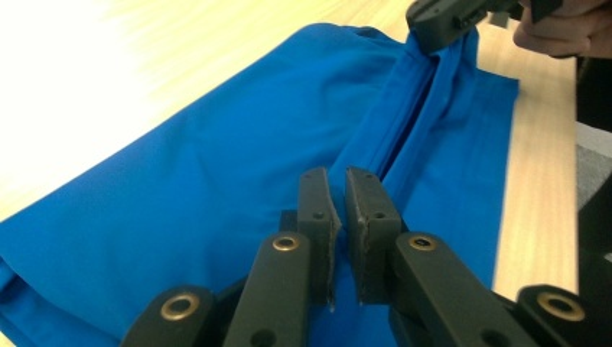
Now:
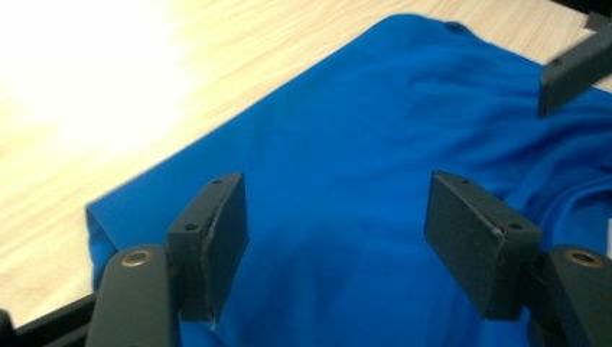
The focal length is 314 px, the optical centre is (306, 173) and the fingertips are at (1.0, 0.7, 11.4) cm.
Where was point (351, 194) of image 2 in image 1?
[261, 194]
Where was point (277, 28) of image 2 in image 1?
[200, 47]
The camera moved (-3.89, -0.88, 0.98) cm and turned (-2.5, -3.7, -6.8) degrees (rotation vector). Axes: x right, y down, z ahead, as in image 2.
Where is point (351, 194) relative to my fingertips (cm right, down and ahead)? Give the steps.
In image 1: (261, 194)
Lens distortion: small
Corrected for the turn = (261, 194) rotated by (2.5, 3.7, 6.8) degrees = (280, 176)
Shift in x = 280 − 351 = -71 px
Pixels from centre = 280 − 306 = -26 px
Depth = (focal length × move right − pixels from centre × move ahead) / shift = (314 × (-3.89) − (-26) × 0.98) / (-71) = (-1221.46 − (-25.48)) / (-71) = -1195.98 / (-71) = 16.8 cm
Right of the camera = (x − centre x) × depth / focal length = (351 − 306) × 16.8 / 314 = 2.4 cm
Down from the camera = (y − centre y) × depth / focal length = (194 − 173) × 16.8 / 314 = 1.1 cm
Offset = (right, down, depth) − fingertips = (2.4, 1.1, 16.8) − (1.0, 0.7, 11.4) = (1.4, 0.4, 5.4) cm
Would the fingertips close on that exact spot? no
